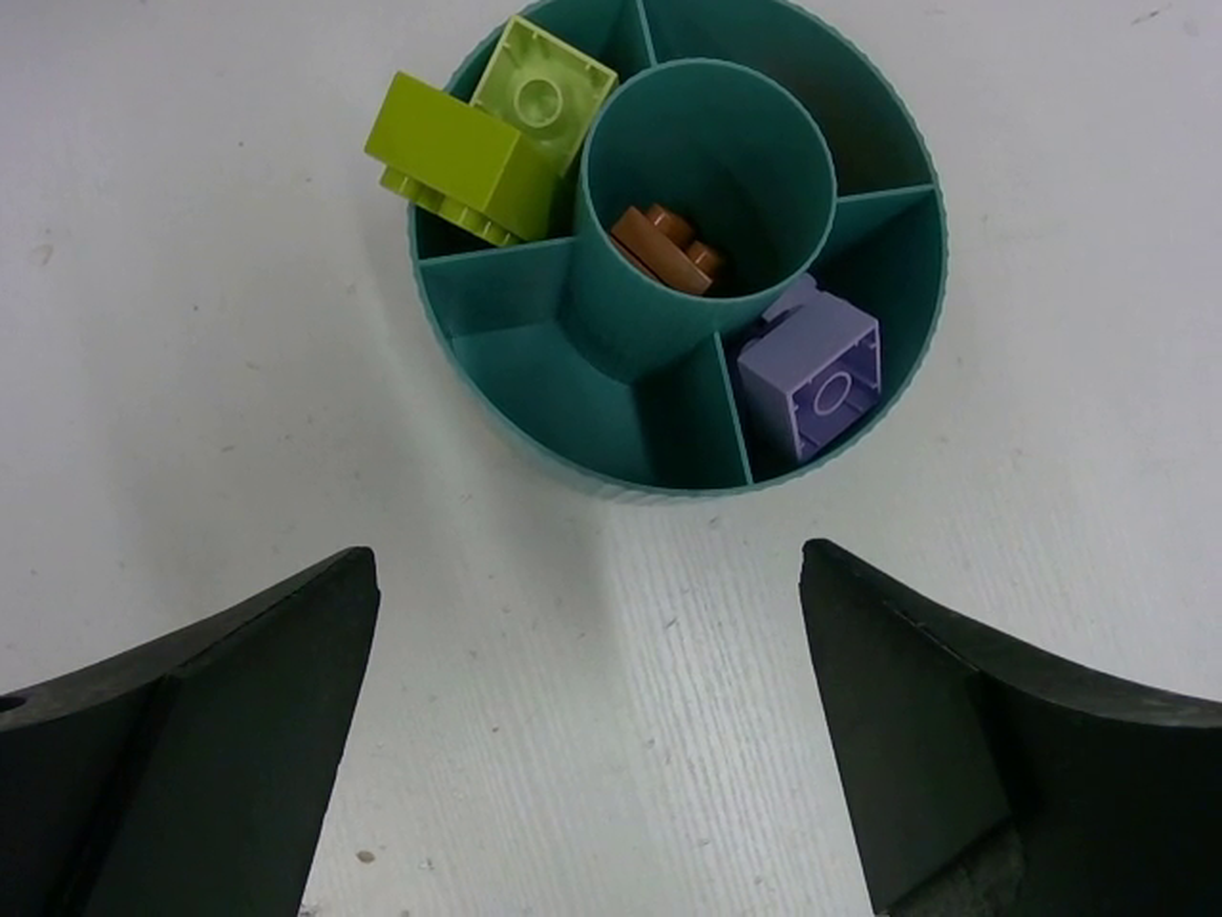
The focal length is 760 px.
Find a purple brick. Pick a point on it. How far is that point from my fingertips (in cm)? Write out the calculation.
Where the fingertips would meet: at (588, 562), depth: about 14.9 cm
Purple brick: at (812, 371), depth: about 18.5 cm
Forward = object depth - fingertip depth = 18.5 - 14.9 = 3.6 cm
Right of the fingertips: about 5.4 cm
Down from the fingertips: about -4.2 cm
Distance = sqrt(forward^2 + right^2 + down^2) = sqrt(3.6^2 + 5.4^2 + (-4.2)^2) = 7.7 cm
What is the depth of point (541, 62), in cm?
19.9
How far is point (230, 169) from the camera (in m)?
0.283
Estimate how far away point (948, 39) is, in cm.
32.7
